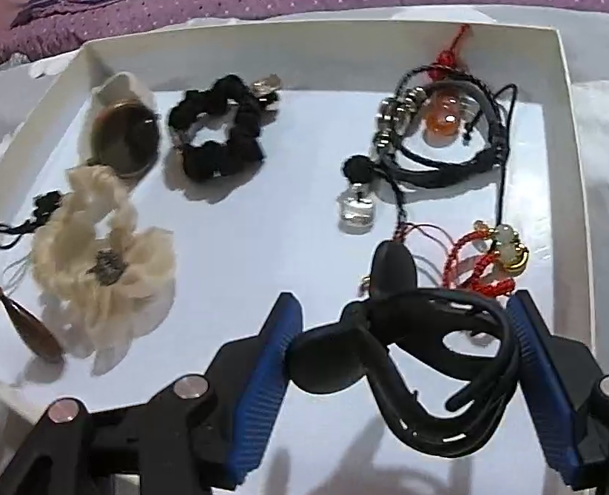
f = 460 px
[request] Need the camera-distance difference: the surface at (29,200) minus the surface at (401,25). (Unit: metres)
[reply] 0.055 m.
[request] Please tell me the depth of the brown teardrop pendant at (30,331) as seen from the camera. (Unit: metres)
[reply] 0.194 m.
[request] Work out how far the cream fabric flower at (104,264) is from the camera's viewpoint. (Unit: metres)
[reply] 0.200 m.
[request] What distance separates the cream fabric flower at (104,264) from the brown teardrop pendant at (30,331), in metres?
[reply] 0.055 m.
